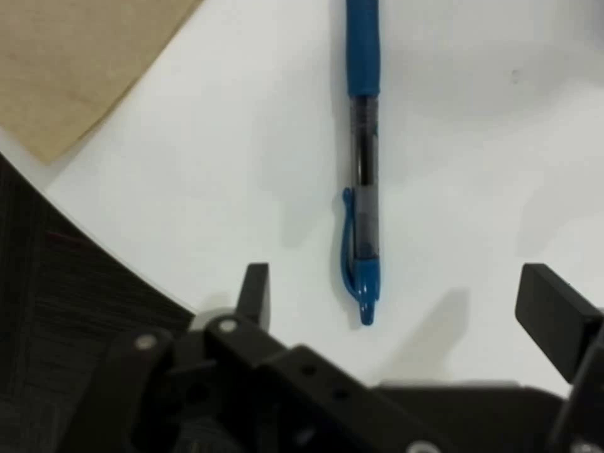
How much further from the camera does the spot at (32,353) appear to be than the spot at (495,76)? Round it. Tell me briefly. Close to 33 inches.
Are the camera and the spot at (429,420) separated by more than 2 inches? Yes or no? yes
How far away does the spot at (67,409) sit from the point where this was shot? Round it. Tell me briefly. Around 41 inches.
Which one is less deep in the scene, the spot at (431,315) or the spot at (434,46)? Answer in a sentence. The spot at (434,46) is closer to the camera.
